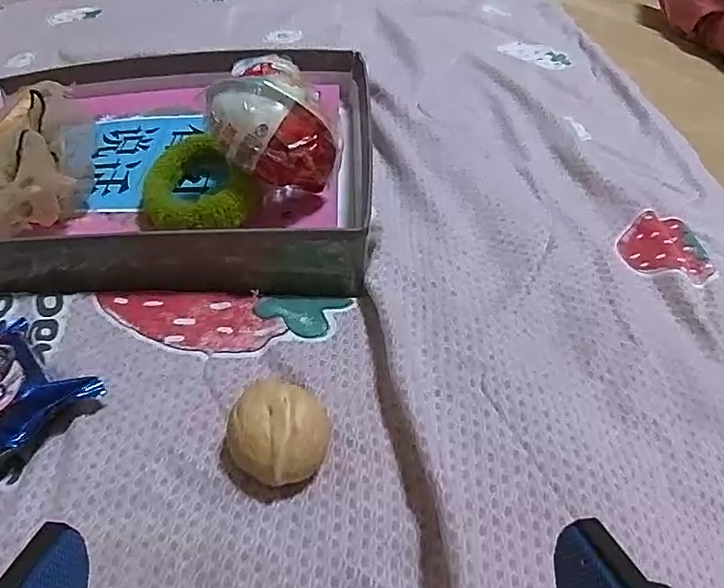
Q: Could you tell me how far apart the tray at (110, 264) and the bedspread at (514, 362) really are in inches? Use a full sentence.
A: In the real scene, the tray at (110, 264) and the bedspread at (514, 362) are separated by 7 inches, point to point.
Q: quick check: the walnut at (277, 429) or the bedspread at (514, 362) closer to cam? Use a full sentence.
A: Between the walnut at (277, 429) and the bedspread at (514, 362), the one more in the foreground is the walnut.
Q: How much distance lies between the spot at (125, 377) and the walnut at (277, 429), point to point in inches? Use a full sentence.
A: The spot at (125, 377) and the walnut at (277, 429) are 3 inches apart.
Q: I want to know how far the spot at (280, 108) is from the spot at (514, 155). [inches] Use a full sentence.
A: distance from the spot at (280, 108) to the spot at (514, 155) is roughly 7 inches
